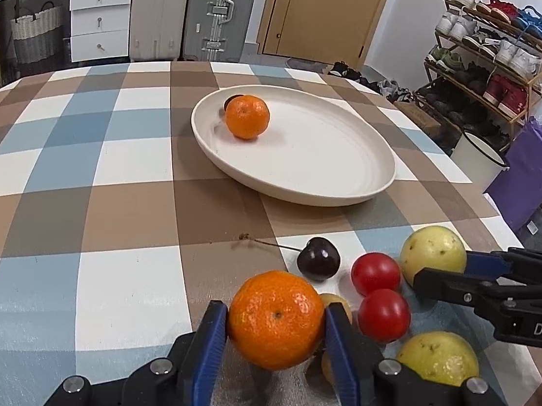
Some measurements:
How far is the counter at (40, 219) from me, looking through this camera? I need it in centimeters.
20.6
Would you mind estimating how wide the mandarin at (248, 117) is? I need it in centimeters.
5.2
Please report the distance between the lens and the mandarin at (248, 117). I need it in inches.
12.5
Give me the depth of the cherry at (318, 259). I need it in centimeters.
22.6
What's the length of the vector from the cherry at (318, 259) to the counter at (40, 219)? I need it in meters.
0.244
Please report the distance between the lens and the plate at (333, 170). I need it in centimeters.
34.5
